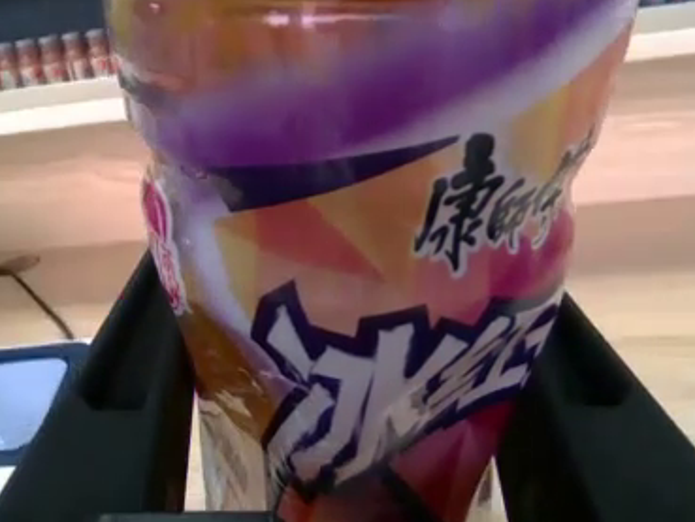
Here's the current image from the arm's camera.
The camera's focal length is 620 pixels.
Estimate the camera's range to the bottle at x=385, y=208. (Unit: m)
Depth: 0.065 metres.
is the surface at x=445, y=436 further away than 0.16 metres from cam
Nope.
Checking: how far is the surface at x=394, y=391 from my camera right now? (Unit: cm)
Around 7.8 centimetres.
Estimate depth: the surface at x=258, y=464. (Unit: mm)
It's roughly 89 millimetres from the lens.
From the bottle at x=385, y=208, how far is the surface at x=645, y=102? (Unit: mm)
Roughly 565 millimetres in a straight line.
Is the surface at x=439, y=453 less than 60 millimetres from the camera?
Nope.
